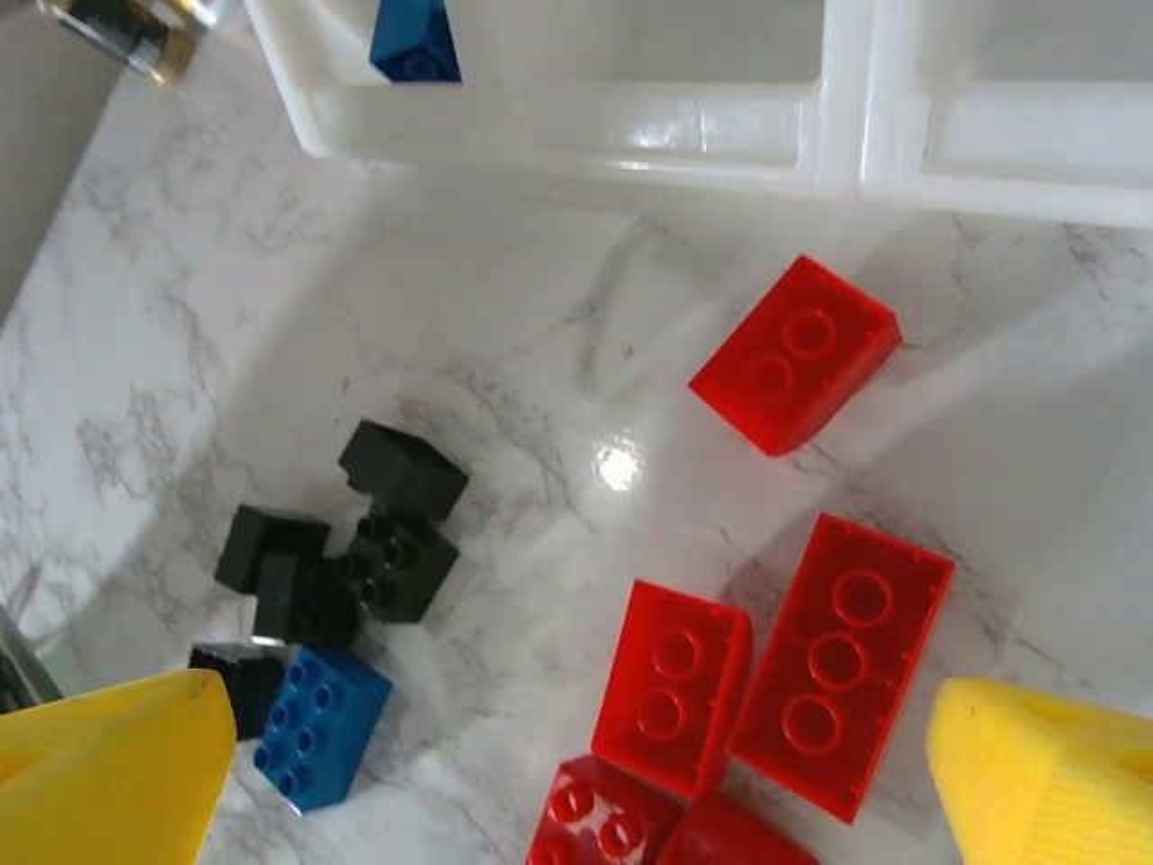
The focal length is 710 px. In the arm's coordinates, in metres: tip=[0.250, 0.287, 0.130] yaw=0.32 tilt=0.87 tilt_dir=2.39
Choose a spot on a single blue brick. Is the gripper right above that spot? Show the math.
Single blue brick: pixel (321, 727)
Spot straight below the gripper: (774, 690)
Offset right in the image ≈ -0.158 m
Offset up in the image ≈ -0.015 m
Image right, in the arm's axes = (cos(yaw), sin(yaw)) = (cos(0.32), sin(0.32)) = (0.949, 0.315)
Image up, in the arm's axes = (-sin(yaw), cos(yaw)) = (-0.315, 0.949)
Move = offset right × image right + offset up × image up = -0.158 × (0.949, 0.315) + (-0.015) × (-0.315, 0.949) = (-0.145, -0.064) m
New position = tip + move = (0.250, 0.287) + (-0.145, -0.064) = (0.105, 0.223) m
Distance to move = √((-0.145)² + (-0.064)²) = 0.158 m
Lined up (within 0.02 m)? 0.158 ≥ 0.02, so no
